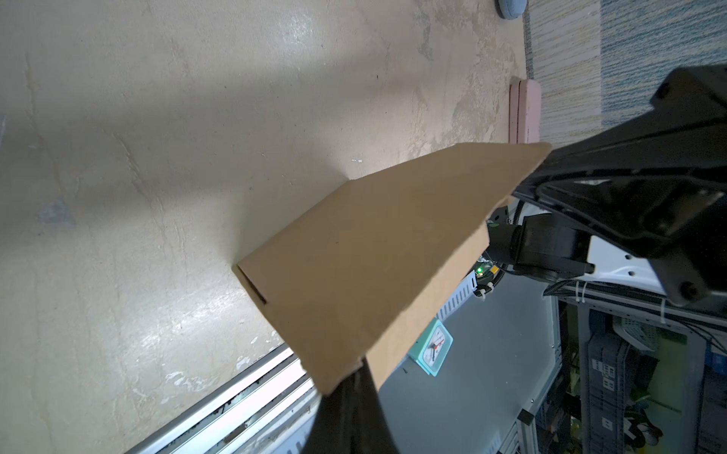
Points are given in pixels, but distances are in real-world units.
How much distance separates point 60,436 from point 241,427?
130 millimetres

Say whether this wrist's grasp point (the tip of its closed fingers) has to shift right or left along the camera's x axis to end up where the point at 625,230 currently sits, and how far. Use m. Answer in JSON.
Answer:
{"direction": "right", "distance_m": 0.149}

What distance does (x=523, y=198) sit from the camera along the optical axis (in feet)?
0.482

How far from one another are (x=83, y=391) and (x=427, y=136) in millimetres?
427

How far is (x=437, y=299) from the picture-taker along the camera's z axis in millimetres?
109

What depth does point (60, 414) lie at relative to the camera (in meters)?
0.179

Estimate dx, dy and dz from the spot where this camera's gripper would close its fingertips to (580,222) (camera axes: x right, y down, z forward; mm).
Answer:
(131, -49, 48)

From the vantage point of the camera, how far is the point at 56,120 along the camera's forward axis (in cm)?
16.8

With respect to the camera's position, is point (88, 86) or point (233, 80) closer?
point (88, 86)

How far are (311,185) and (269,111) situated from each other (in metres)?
0.078

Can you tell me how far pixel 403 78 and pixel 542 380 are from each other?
32.02 inches

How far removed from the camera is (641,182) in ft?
0.425

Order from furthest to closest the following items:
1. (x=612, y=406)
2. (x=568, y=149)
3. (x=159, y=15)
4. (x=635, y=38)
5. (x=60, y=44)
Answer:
(x=612, y=406)
(x=635, y=38)
(x=159, y=15)
(x=60, y=44)
(x=568, y=149)

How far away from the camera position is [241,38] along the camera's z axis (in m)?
0.226

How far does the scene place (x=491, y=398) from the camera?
0.531 metres

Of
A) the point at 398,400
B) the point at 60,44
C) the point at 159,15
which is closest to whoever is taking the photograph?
the point at 60,44

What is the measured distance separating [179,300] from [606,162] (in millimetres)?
294

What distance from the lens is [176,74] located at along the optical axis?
20.2 centimetres

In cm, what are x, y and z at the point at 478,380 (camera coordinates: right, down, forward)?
(25.5, 29.5, 49.7)

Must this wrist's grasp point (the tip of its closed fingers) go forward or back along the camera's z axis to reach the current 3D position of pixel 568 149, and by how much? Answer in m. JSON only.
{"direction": "forward", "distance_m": 0.038}

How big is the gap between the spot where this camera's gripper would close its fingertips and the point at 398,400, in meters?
0.349

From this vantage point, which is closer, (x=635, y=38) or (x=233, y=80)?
(x=233, y=80)

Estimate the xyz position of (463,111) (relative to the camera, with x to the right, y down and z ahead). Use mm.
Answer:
(189, -166, 417)

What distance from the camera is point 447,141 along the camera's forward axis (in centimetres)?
39.9

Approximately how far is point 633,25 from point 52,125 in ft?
2.563

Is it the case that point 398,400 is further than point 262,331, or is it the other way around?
point 398,400

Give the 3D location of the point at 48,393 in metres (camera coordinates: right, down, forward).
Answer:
(-0.207, 0.113, 0.175)
